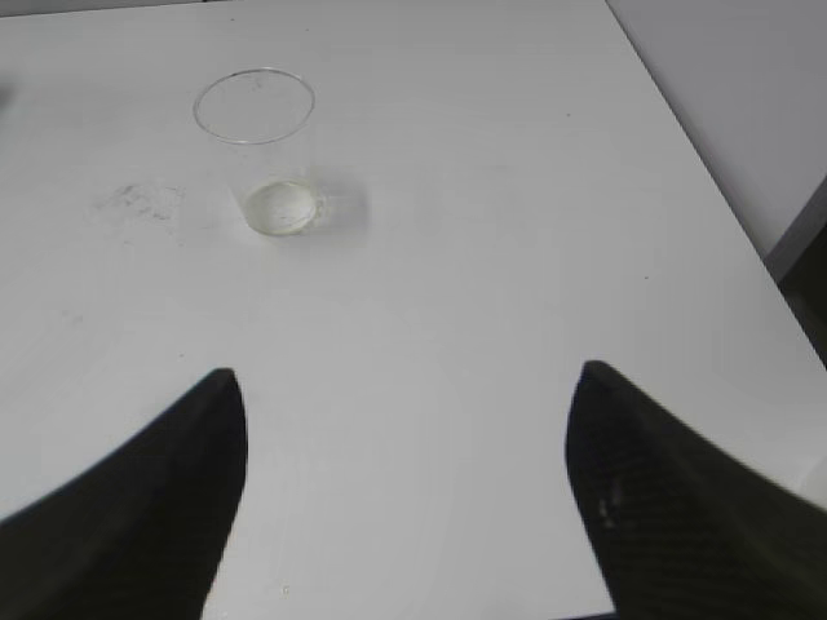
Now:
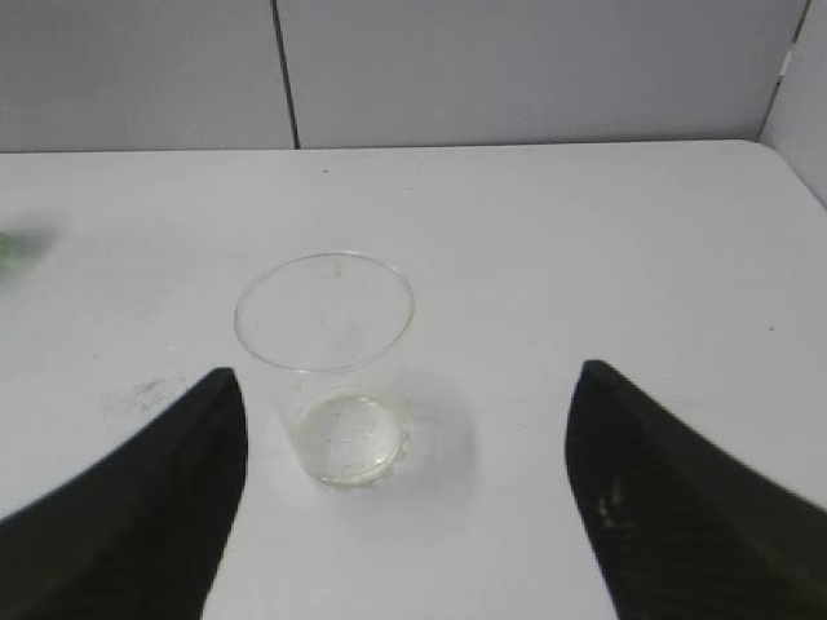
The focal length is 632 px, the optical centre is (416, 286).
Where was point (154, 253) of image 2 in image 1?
[101, 96]
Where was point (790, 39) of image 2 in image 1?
out of view
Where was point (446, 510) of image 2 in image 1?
[351, 242]
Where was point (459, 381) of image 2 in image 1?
[355, 168]
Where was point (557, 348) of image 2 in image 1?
[424, 141]
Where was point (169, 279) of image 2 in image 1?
[120, 115]
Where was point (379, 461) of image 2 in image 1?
[304, 216]
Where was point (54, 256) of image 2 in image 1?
[17, 104]
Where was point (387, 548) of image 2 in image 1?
[314, 265]
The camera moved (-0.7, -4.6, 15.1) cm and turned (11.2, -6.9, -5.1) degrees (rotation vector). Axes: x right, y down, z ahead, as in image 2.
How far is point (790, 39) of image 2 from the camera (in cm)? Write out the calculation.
Match in image 1: out of view, so can't triangulate
Depth ≈ 48.0 cm
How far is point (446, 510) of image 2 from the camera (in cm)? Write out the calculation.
Match in image 1: (351, 242)
Lens distortion: small
With the camera's turn undone = (351, 242) rotated by (-11.2, 6.9, 5.1) degrees = (426, 364)
Disparity in y = 364 − 510 = -146 px
Pixels from centre = 364 − 286 = 78 px
Depth = (focal length × move down − pixels from centre × move ahead) / disparity = (632 × (-4.6) − 78 × 15.1) / (-146) = (-2907.2 − 1177.8) / (-146) = -4085 / (-146) = 28.0 cm
